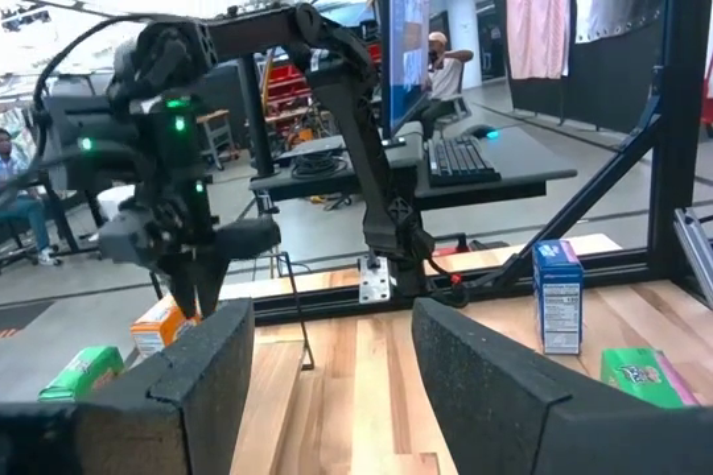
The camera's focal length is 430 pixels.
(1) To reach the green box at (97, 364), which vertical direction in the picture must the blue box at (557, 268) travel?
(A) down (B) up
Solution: A
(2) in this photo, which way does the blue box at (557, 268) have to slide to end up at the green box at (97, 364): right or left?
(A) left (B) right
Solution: A
